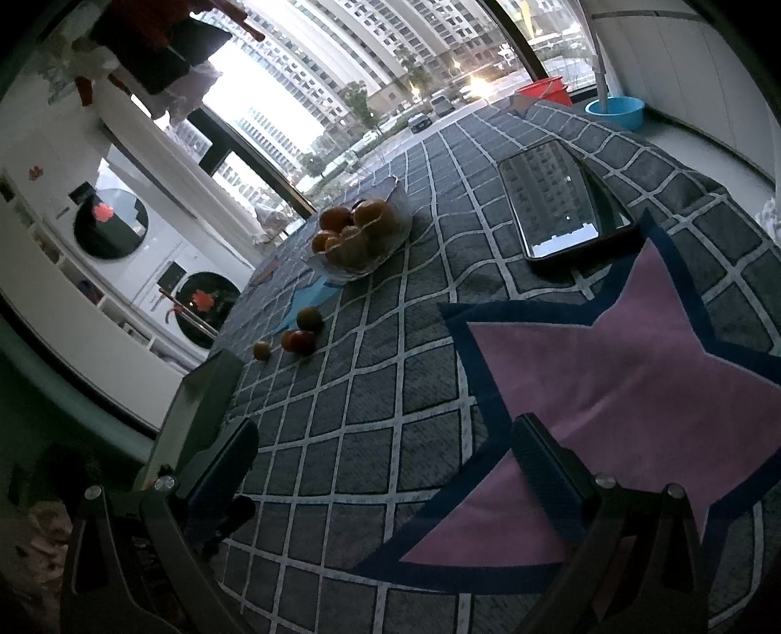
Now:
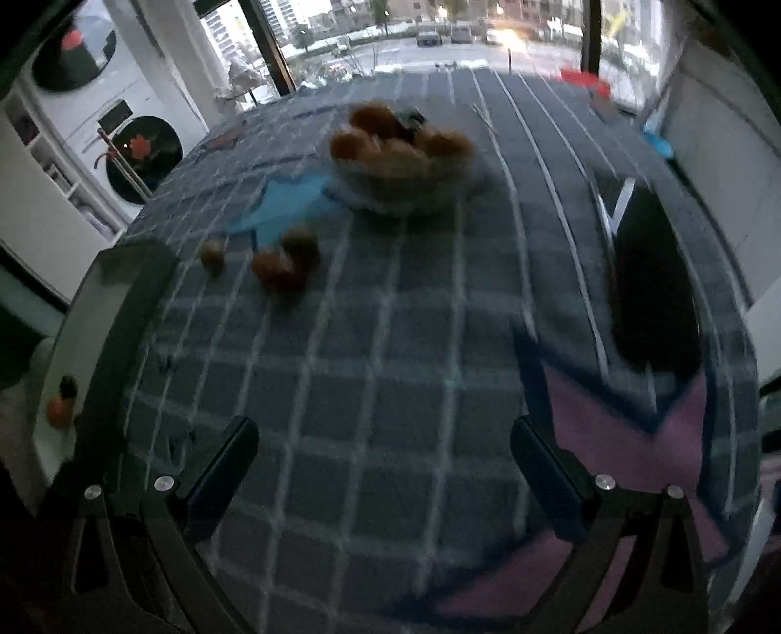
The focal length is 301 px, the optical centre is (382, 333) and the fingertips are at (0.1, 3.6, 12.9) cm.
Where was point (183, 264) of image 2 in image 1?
[246, 365]
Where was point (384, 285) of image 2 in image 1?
[359, 322]
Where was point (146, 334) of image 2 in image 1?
[224, 417]
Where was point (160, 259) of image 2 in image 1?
[227, 364]
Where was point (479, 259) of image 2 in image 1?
[418, 275]
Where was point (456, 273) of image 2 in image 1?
[401, 291]
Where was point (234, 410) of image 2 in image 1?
[276, 437]
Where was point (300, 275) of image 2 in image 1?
[310, 339]
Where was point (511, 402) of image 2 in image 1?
[444, 355]
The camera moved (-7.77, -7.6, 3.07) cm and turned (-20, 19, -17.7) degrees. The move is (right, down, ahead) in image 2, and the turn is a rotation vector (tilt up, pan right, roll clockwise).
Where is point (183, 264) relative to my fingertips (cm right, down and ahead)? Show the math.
Same point in image 1: (246, 365)
Lens distortion: too large to triangulate
Estimated depth: about 23.7 cm
Right of the camera: about -19.2 cm
Down from the camera: about -6.6 cm
From the fingertips = (right, down, depth) - fingertips = (-19.2, -6.6, 23.7) - (0.1, 3.6, 12.9) = (-19.3, -10.2, 10.8) cm
Between the fingers? no
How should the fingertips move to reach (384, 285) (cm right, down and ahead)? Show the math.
Same point in image 1: (359, 322)
Lens distortion: small
Without the rotation = (359, 322) rotated by (20, -19, 17.7) degrees = (269, 180)
Disparity in x = 269 - 384 = -115 px
Pixels from centre = 269 - 382 = -113 px
Depth = (focal length * move right - pixels from centre * move ahead) / disparity = (301 * (-7.77) - (-113) * 3.07) / (-115) = (-2338.77 - (-346.91)) / (-115) = -1991.86 / (-115) = 17.3 cm
Right of the camera = (x - centre x) * depth / focal length = (384 - 382) * 17.3 / 301 = 0.1 cm
Down from the camera = (y - centre y) * depth / focal length = (285 - 333) * 17.3 / 301 = -2.8 cm
From the fingertips = (right, down, depth) - fingertips = (0.1, -2.8, 17.3) - (0.1, 3.6, 12.9) = (0.0, -6.4, 4.4) cm
Between the fingers? no
